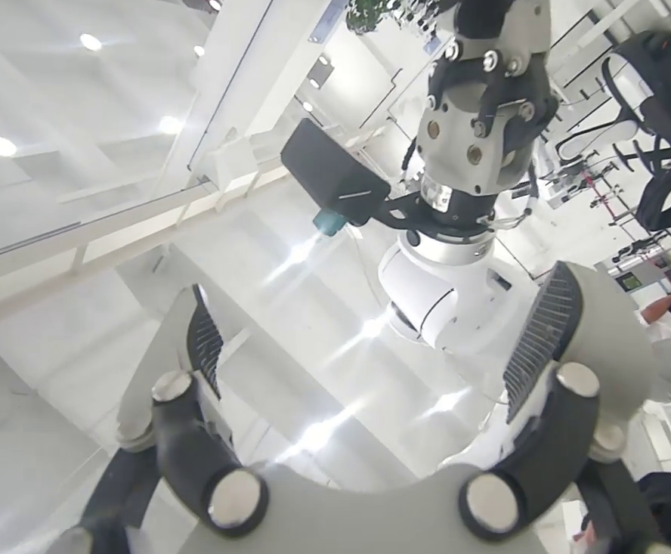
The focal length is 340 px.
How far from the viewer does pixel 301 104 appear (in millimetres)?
7020

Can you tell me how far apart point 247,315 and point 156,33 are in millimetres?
4852

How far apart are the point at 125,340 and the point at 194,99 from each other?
3.938 metres

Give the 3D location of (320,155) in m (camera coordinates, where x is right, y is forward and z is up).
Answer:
(-0.008, 0.186, 0.068)

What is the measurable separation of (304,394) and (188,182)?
434.5cm

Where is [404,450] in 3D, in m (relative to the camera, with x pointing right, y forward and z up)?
(1.120, 5.330, -2.712)

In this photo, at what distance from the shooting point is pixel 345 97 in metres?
6.643

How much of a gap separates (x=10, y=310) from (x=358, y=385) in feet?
15.021

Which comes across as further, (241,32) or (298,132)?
(241,32)

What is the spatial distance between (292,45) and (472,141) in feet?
18.757

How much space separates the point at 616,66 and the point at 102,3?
22.682ft

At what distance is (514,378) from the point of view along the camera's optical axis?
3.48 inches

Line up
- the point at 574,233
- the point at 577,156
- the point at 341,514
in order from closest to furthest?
1. the point at 341,514
2. the point at 577,156
3. the point at 574,233

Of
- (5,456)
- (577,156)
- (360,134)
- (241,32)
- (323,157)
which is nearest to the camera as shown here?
(323,157)

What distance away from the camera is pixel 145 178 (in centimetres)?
564.8

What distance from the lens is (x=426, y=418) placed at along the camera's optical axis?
219.25 inches

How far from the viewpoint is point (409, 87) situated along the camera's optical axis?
6.160 meters

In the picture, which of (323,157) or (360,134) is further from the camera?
(360,134)

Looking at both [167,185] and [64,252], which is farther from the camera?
[167,185]

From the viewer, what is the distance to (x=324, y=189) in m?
0.178

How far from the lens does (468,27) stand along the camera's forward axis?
0.542ft

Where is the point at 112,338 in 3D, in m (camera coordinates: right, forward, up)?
(-3.131, 5.159, -0.851)

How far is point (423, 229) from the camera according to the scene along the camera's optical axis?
0.243 meters
